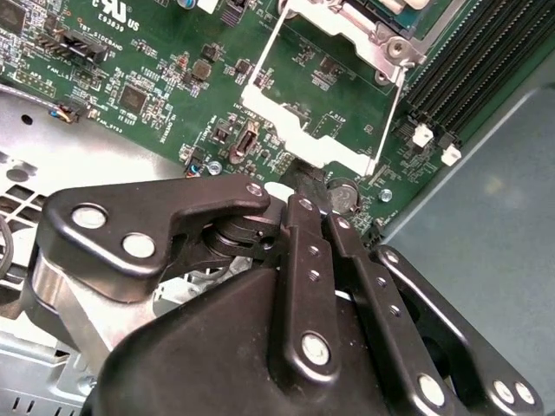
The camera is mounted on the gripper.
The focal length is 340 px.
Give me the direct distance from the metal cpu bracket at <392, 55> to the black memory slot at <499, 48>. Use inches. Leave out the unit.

2.0

